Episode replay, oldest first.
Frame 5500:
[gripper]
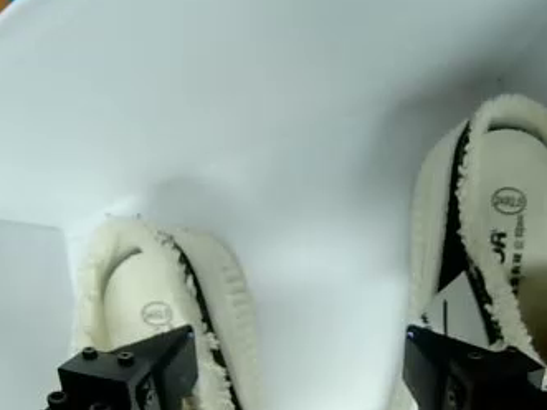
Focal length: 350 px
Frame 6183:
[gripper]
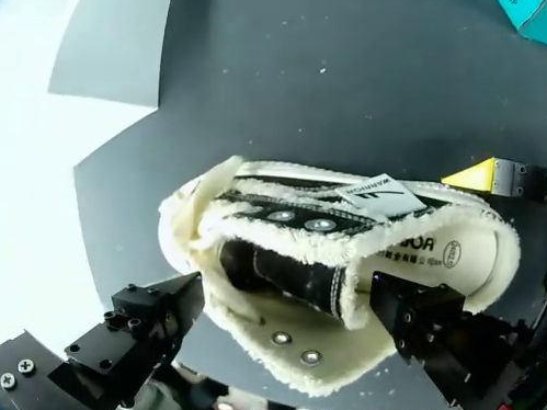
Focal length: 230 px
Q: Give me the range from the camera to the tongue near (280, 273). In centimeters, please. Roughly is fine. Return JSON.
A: {"estimate_cm": 12}
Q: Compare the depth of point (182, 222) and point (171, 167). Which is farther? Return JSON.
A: {"estimate": "point (171, 167)"}
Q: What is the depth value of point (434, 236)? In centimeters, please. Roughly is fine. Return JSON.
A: {"estimate_cm": 12}
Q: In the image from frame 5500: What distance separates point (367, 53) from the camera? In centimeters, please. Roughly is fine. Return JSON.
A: {"estimate_cm": 11}
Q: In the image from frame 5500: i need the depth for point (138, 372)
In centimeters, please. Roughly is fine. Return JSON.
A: {"estimate_cm": 7}
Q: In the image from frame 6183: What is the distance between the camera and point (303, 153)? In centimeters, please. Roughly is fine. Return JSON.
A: {"estimate_cm": 17}
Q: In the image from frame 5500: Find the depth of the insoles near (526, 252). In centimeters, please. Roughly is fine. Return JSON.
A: {"estimate_cm": 13}
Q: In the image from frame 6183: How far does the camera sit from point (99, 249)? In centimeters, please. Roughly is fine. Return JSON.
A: {"estimate_cm": 38}
